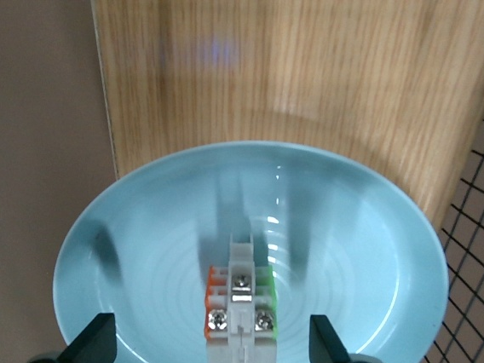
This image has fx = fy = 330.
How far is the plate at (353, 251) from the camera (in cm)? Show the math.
True size ≈ 17.2 cm
Opposite edges: (54, 275), (446, 275)
Size in pixels = 446 − 54 = 392 px
Depth = focal length × true size ÷ size in pixels = 330 × 17.2 ÷ 392 = 14.5 cm
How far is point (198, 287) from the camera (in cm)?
17.2
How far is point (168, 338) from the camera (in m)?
0.190
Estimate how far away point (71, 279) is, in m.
0.151
